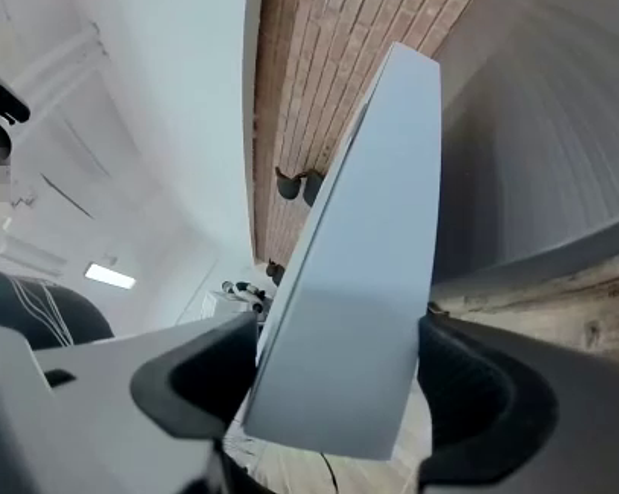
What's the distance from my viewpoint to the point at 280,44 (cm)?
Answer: Around 76.3 cm.
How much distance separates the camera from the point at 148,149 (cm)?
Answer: Its depth is about 224.8 cm.
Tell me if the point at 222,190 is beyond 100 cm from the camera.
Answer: Yes
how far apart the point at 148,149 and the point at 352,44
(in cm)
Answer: I'd say 262.1 cm.
